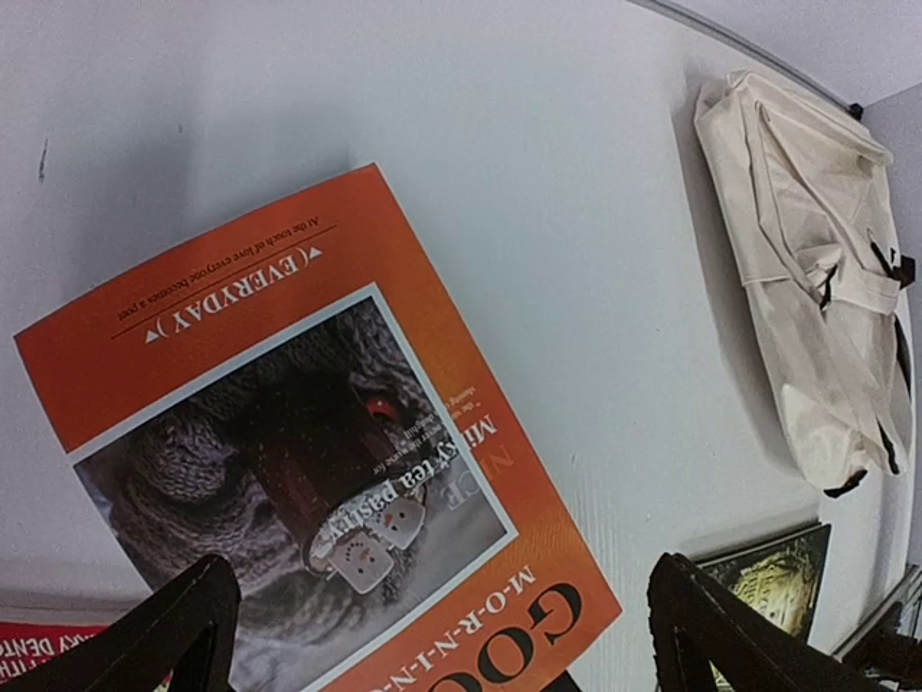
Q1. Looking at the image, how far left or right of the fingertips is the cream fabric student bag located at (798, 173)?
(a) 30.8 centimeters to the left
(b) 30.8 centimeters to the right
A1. b

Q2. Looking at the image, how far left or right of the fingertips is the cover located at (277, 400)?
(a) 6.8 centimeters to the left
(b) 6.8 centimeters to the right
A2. a

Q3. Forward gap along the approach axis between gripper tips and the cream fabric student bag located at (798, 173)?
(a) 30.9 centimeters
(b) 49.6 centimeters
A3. a

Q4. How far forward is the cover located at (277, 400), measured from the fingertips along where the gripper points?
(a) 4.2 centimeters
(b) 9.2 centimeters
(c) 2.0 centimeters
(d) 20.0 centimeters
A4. b

